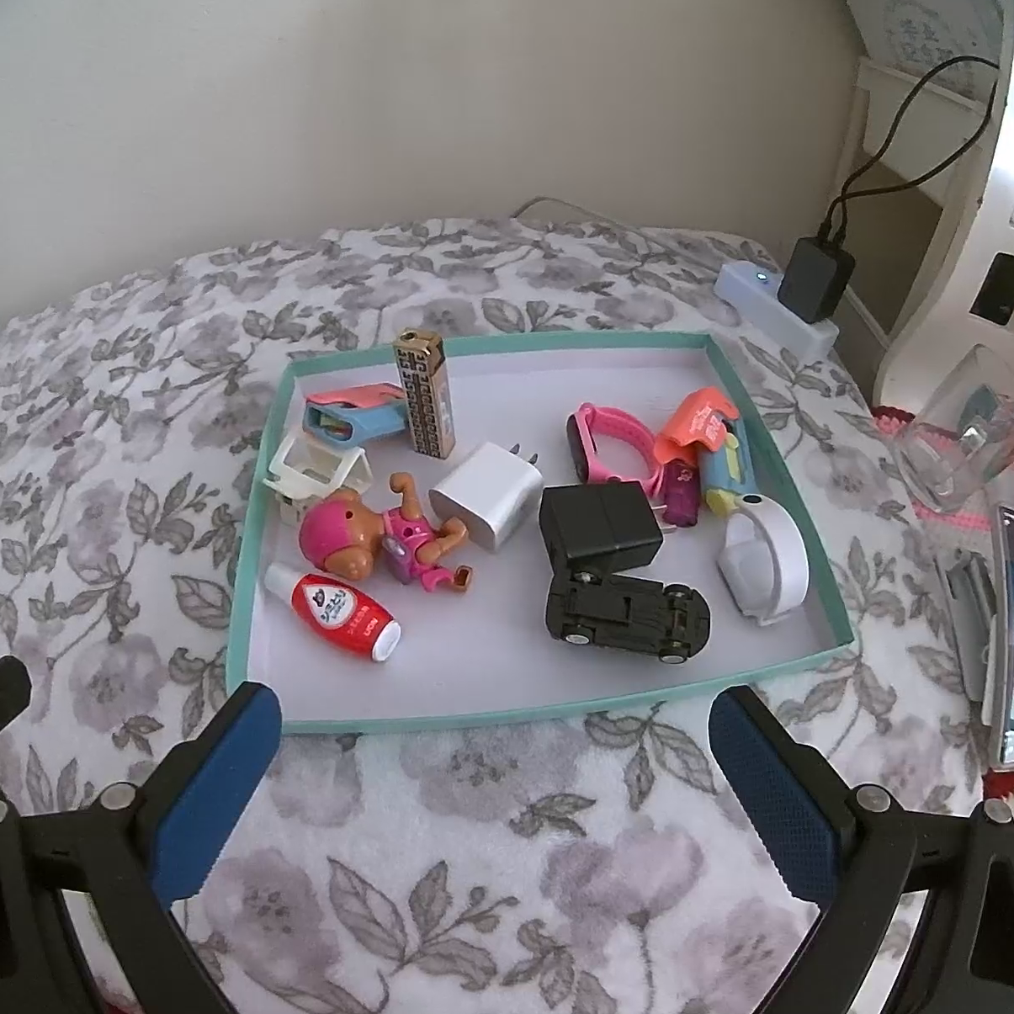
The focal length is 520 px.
- Would turning the camera left swing it away from or toward the red bottle at column 338, row 612?
- Toward.
- Would nudging the red bottle at column 338, row 612 leftward in the camera's view give it more room from the black toy car at column 614, row 612?
- Yes.
- Would the red bottle at column 338, row 612 have a bigger row number than the pink watch at column 591, row 422 in an image array where row 0 is the top?
- Yes.
